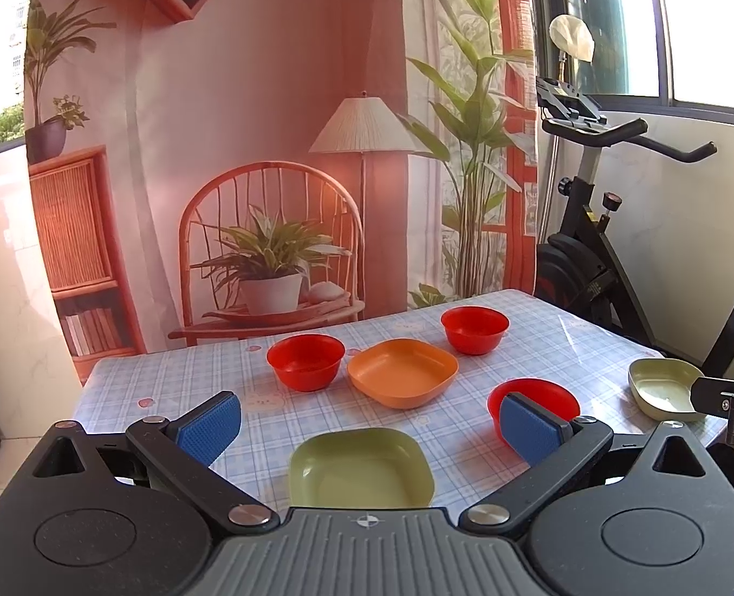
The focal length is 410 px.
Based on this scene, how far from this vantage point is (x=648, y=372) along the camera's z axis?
19.84 inches

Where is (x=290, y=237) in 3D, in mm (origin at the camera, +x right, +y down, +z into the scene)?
(-154, -122, 807)

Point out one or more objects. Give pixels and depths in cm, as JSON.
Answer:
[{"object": "orange square plate", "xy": [401, 372], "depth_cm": 57.6}, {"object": "table", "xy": [566, 345], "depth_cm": 62.8}, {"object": "exercise bike", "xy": [614, 258], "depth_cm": 88.6}, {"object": "printed backdrop", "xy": [268, 151], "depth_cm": 72.3}, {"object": "green plate", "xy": [360, 469], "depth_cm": 41.2}]

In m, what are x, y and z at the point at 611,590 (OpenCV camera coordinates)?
(0.033, 0.039, 0.036)

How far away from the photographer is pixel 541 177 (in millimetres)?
1077

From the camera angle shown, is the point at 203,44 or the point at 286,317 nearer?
the point at 203,44

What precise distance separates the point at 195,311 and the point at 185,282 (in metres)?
0.068

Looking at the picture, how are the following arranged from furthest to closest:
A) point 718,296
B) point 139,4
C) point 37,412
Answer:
point 37,412, point 718,296, point 139,4

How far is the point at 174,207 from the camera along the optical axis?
0.697 meters

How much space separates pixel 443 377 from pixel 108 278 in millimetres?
654

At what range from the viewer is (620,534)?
0.154 feet

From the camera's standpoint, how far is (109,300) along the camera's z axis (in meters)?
0.709

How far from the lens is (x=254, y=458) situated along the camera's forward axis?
0.430m

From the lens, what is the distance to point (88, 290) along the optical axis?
0.684 m

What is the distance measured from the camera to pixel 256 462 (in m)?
0.425

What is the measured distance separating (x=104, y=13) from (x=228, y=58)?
0.922ft

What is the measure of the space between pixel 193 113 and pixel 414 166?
0.466 meters

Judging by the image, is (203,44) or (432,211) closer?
(203,44)
